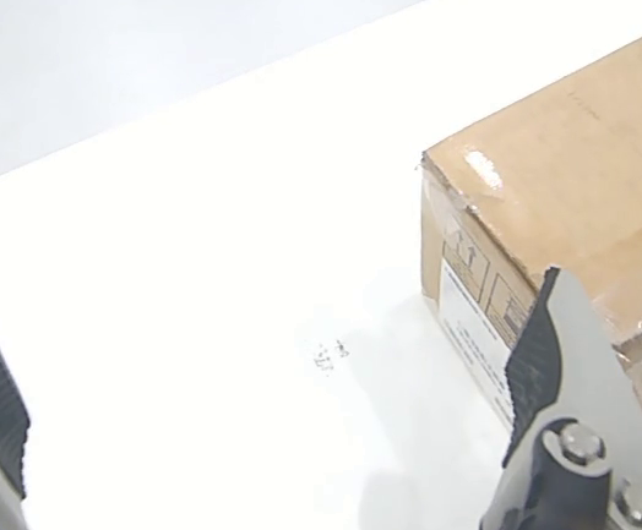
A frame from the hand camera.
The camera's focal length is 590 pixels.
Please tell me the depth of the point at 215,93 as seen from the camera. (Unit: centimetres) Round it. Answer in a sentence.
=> I'd estimate 52 cm.
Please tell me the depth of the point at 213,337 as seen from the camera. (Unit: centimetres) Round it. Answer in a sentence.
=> I'd estimate 42 cm.
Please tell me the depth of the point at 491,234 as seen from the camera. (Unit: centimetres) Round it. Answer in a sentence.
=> I'd estimate 25 cm.
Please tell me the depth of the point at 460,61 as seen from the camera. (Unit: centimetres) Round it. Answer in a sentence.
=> I'd estimate 50 cm.
